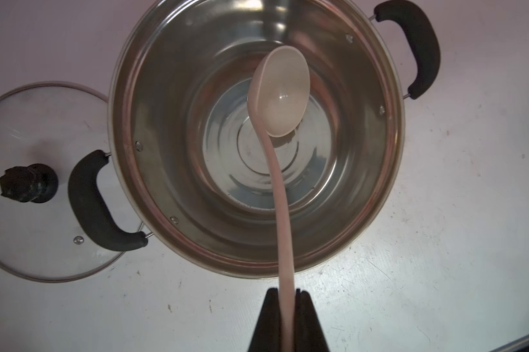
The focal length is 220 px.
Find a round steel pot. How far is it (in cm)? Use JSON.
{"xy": [186, 150], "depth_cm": 26.7}
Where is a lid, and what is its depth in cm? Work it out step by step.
Location: (41, 126)
Endpoints: (33, 84), (53, 281)
Size in the image = sqrt((53 - 33)^2 + (281 - 84)^2) = 198 px
Actual size: about 24.9 cm
Depth = focal length * actual size / size in the image = 220 * 24.9 / 198 = 27.7 cm
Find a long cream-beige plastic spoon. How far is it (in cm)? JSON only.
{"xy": [279, 92], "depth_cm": 24.6}
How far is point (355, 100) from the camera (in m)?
0.258
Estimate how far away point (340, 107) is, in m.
0.288
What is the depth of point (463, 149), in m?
0.333
